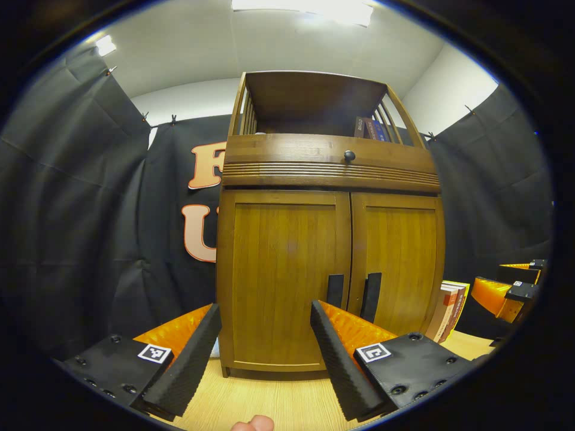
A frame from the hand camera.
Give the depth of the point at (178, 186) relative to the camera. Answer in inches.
35.6 inches

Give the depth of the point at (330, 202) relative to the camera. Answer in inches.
15.8 inches

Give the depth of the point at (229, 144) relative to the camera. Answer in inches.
16.9 inches

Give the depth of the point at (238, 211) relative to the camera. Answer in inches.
15.4 inches

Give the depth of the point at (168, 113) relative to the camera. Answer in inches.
42.1 inches

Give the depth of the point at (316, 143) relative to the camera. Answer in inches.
16.9 inches

